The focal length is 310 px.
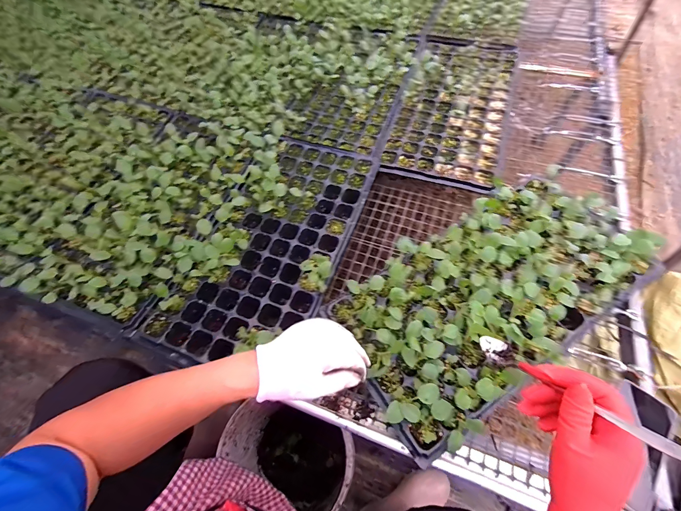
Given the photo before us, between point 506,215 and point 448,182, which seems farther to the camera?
point 448,182

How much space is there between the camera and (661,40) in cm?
144.5

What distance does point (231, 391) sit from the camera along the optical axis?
1.044 feet

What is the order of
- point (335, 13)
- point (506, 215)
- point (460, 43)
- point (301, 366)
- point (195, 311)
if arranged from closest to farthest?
point (301, 366) < point (195, 311) < point (506, 215) < point (460, 43) < point (335, 13)

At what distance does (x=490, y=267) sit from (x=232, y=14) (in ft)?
3.512

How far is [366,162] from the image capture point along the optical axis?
0.685 meters

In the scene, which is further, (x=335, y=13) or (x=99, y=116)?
(x=335, y=13)

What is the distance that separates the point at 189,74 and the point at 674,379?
149.7 cm

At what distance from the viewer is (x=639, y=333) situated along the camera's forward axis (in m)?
0.517

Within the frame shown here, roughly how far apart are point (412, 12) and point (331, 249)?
0.837m

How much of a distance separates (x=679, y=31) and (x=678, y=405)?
1.772m

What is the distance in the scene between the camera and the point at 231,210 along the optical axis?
24.95 inches

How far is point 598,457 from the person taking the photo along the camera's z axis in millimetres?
244

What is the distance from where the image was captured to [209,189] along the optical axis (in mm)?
648

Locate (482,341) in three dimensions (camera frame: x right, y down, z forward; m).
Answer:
(0.169, 0.102, 0.367)

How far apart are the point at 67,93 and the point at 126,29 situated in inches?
12.16

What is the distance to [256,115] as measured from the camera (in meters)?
0.746

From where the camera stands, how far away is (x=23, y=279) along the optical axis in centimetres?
53.2

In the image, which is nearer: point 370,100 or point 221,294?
point 221,294

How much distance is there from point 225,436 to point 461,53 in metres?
1.113

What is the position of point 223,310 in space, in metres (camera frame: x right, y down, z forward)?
(-0.207, 0.098, 0.546)

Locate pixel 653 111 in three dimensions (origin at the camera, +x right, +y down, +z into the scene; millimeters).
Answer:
(1269, -584, 1250)

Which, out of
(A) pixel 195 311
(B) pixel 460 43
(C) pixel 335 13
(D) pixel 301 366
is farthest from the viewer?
(C) pixel 335 13
